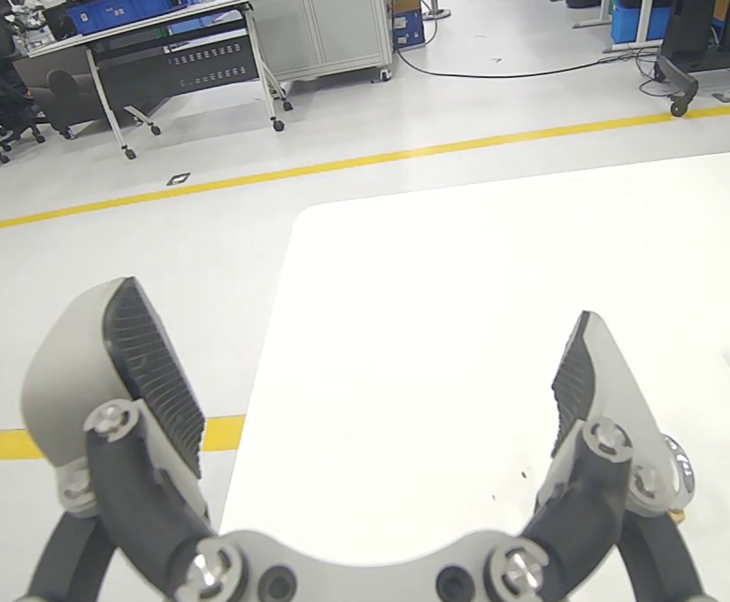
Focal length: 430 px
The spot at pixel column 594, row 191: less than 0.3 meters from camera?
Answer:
Nope.
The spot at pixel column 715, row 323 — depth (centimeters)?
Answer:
Roughly 31.6 centimeters.
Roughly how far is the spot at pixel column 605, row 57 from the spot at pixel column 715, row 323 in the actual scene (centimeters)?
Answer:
Roughly 289.4 centimeters in a straight line.
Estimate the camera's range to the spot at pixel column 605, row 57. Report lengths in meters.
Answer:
That's 2.471 meters.
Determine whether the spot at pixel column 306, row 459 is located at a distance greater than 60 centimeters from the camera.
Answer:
Nope.
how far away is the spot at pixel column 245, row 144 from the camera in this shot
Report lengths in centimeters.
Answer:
It's roughly 247.6 centimeters from the lens.
